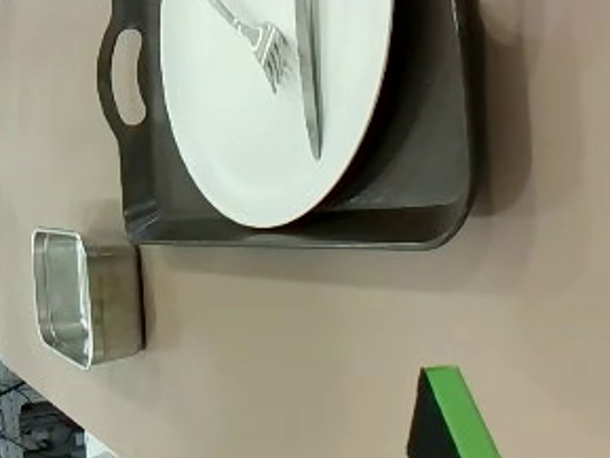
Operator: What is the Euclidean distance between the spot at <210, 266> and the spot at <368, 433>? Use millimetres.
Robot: About 200mm apart.
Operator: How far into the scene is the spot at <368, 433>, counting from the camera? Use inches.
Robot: It's roughly 17.0in from the lens.
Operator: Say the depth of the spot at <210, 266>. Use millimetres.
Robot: That's 575mm.
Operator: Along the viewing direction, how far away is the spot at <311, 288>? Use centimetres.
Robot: Roughly 47.1cm from the viewpoint.
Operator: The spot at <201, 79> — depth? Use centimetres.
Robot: About 53.0cm from the camera.
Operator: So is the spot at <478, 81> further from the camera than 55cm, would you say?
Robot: no
